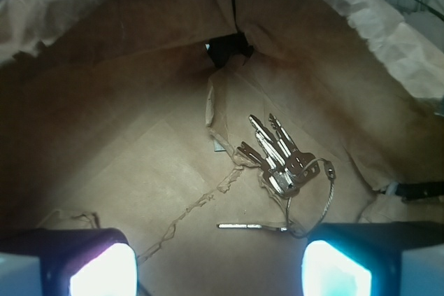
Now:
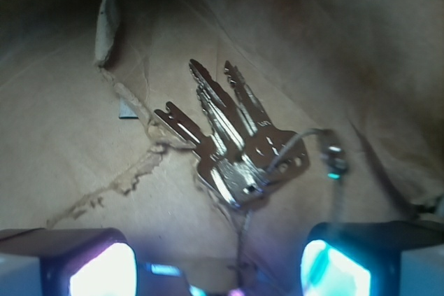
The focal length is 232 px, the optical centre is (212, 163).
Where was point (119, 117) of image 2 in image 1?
[215, 150]
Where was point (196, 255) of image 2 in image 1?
[264, 221]
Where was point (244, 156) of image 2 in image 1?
[285, 169]
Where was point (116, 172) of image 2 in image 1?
[218, 181]
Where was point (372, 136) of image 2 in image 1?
[354, 154]
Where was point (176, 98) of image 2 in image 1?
[244, 138]
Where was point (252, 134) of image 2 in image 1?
[288, 156]
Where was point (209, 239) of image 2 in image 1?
[270, 213]
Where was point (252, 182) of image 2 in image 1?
[291, 182]
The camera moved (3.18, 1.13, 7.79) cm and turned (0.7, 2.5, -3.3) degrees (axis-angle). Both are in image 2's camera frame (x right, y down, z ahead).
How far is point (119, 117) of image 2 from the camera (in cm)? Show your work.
Same point in image 1: (215, 150)
Lens distortion: small
With the camera's turn undone = (215, 150) rotated by (-0.7, -2.5, 3.3) degrees = (206, 153)
Shift in x = 206 − 119 = 87 px
Pixels from centre = 206 − 212 = -6 px
Depth = (focal length × move right − pixels from centre × move ahead) ÷ shift = (232 × 3.18 − (-6) × 7.79) ÷ 87 = (737.76 − (-46.74)) ÷ 87 = 784.5 ÷ 87 = 9.0 cm
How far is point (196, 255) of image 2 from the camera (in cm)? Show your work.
Same point in image 1: (264, 221)
Lens distortion: small
With the camera's turn undone = (264, 221) rotated by (-0.7, -2.5, 3.3) degrees = (250, 226)
Shift in x = 250 − 196 = 54 px
Pixels from centre = 250 − 212 = 38 px
Depth = (focal length × move right − pixels from centre × move ahead) ÷ shift = (232 × 3.18 − 38 × 7.79) ÷ 54 = (737.76 − 296.02) ÷ 54 = 441.74 ÷ 54 = 8.2 cm
